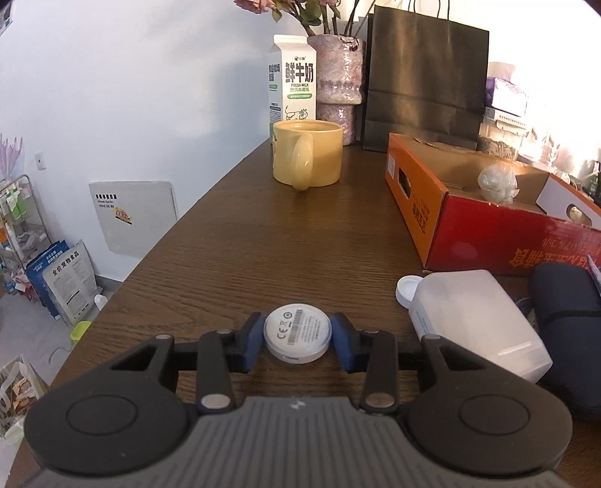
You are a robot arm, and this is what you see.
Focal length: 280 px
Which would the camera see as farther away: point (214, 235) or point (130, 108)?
point (130, 108)

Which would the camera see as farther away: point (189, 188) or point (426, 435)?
point (189, 188)

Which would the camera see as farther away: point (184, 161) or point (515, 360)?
point (184, 161)

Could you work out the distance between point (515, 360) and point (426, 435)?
10.0 cm

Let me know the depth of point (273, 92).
47.7 cm

